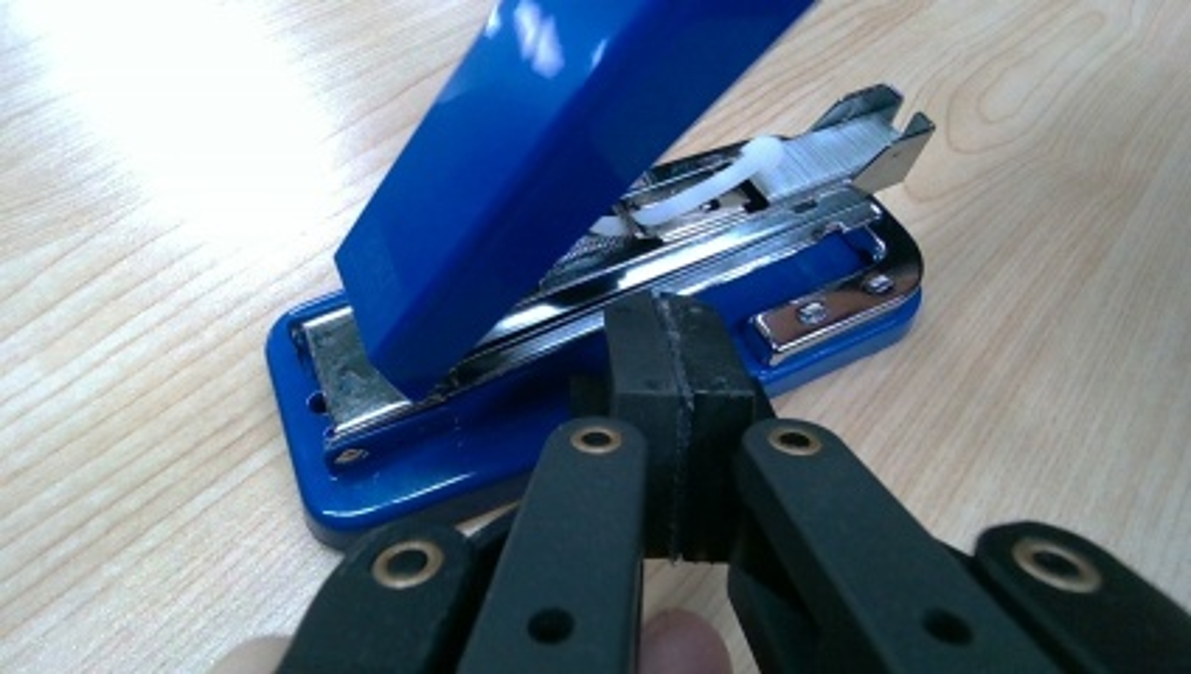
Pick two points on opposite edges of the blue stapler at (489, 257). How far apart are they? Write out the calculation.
Actual size ≈ 12.4 cm
Edge pixels: (268, 346), (897, 94)
Size in pixels = sqrt((897 - 268)^2 + (346 - 94)^2) = 678 px
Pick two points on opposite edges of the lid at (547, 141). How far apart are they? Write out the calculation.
Actual size ≈ 2.4 cm
Edge pixels: (463, 58), (611, 204)
Size in pixels = sqrt((611 - 463)^2 + (204 - 58)^2) = 208 px
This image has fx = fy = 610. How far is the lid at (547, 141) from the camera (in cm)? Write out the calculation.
Depth = focal length * actual size / size in pixels = 610 * 2.4 / 208 = 7.0 cm
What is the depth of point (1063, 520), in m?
0.116
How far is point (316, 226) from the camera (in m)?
0.144
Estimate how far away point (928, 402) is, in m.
0.129
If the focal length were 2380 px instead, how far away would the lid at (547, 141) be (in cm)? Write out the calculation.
Depth = focal length * actual size / size in pixels = 2380 * 2.4 / 208 = 27.5 cm
